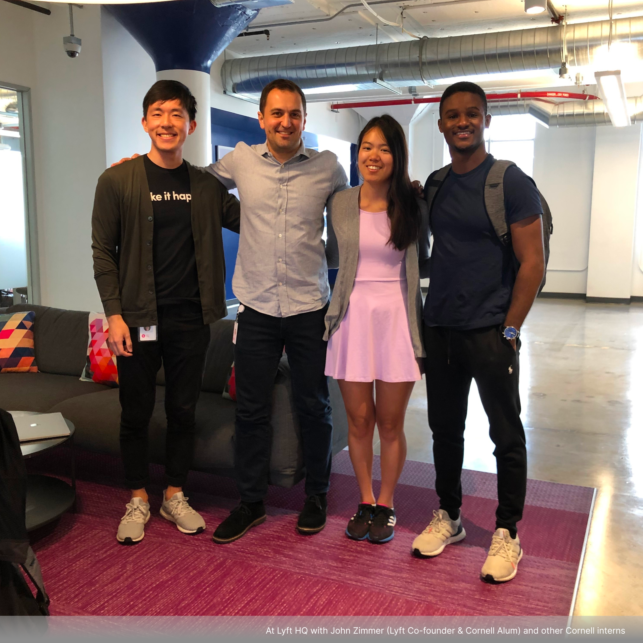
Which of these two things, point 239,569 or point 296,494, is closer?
point 239,569

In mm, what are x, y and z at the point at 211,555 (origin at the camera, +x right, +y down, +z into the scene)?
(-421, 897, 2437)

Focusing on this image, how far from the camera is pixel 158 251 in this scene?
8.06 feet

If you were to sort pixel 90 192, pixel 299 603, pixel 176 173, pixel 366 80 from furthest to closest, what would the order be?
pixel 366 80 → pixel 90 192 → pixel 176 173 → pixel 299 603

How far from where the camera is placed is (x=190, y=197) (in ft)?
8.17

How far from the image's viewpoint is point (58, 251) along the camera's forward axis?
20.3 feet

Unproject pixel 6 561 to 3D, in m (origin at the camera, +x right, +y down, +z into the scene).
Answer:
(-0.81, 0.62, 1.63)

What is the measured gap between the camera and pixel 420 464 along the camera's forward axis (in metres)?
3.53

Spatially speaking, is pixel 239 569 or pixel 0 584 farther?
pixel 239 569

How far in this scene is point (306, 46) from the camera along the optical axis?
8.14 m

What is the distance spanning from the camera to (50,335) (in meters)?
3.88

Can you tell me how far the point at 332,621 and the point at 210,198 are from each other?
62.6 inches

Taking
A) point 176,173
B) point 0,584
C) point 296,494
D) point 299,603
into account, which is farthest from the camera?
point 296,494

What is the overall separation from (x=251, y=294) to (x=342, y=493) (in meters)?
1.16

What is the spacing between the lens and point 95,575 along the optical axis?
2293mm

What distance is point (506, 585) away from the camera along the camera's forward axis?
7.38 feet

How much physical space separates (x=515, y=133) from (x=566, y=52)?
5.99m

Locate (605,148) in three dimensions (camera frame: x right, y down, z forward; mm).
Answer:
(4773, -2916, 10648)

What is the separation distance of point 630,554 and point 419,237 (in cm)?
155

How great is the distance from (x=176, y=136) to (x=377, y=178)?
0.79 m

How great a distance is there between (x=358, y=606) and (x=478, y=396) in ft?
11.8

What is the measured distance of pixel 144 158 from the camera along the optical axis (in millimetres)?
2478

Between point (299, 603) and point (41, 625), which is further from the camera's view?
point (299, 603)
